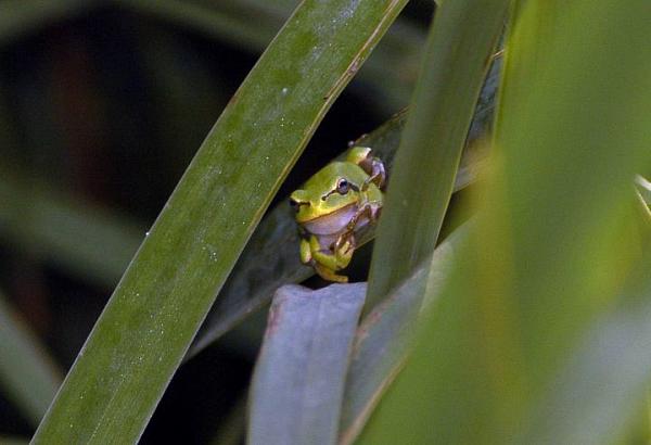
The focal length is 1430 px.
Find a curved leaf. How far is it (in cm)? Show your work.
Position in the image: (282, 231)
Opposite edges: (189, 353), (499, 71)
Size in the image = √((499 − 189)² + (353 − 71)²) = 419 px
True size ≈ 8.5 cm
Depth = focal length × true size / size in the image = 1430 × 8.5 / 419 = 29.0 cm
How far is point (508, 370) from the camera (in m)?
0.179
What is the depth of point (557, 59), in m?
0.178
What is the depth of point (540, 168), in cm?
17.9
